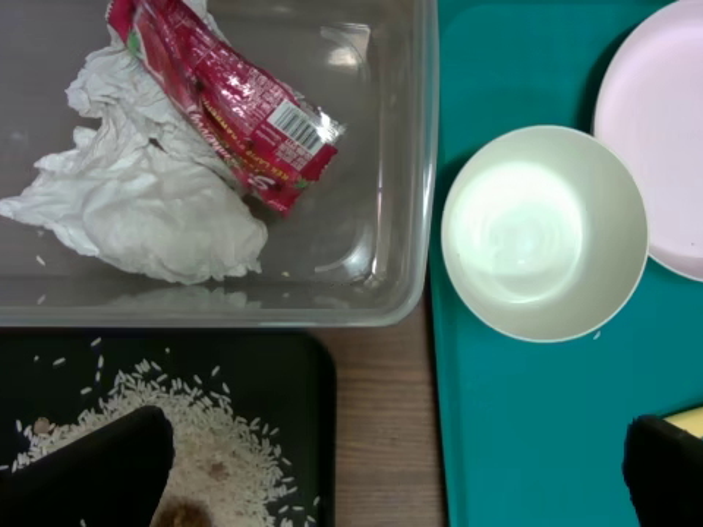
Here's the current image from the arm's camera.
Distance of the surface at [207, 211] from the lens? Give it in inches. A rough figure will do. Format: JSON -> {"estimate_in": 10}
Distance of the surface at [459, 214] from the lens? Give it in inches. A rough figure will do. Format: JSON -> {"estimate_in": 11}
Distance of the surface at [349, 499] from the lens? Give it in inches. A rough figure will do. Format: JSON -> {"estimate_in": 12}
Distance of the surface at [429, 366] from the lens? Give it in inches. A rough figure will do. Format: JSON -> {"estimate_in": 12}
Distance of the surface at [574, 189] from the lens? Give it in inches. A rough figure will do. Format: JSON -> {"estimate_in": 11}
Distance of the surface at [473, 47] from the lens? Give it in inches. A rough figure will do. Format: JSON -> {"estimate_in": 12}
